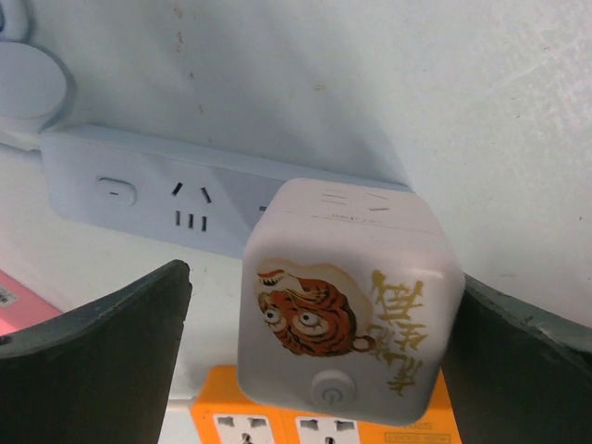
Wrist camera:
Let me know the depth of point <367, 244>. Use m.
0.096 m, roughly.
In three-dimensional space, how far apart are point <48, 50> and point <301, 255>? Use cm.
approx 17.7 cm
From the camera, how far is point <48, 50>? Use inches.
The camera is 7.5 in from point <48, 50>.
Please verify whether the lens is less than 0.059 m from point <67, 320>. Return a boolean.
False
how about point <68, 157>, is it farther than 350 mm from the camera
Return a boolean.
False
